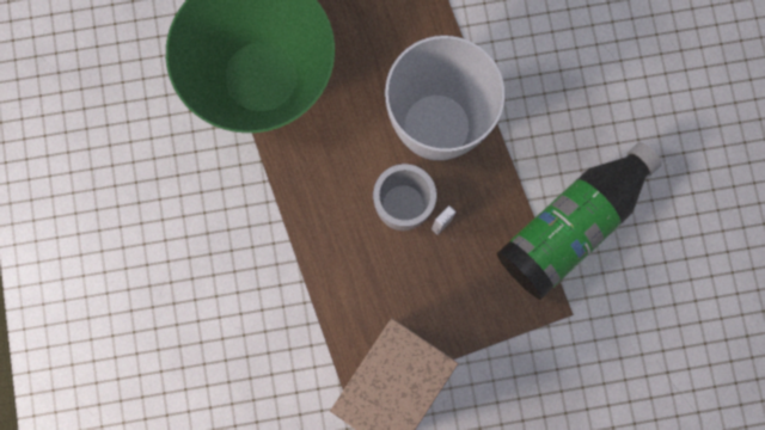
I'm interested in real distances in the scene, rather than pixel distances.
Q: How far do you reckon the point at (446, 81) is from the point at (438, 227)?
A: 13.6 centimetres
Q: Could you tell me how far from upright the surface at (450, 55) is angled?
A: 7°
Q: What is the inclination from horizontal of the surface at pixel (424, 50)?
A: 85°
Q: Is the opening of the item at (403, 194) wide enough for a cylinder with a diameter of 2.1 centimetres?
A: yep
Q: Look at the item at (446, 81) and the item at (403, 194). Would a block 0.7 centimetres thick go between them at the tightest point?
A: yep
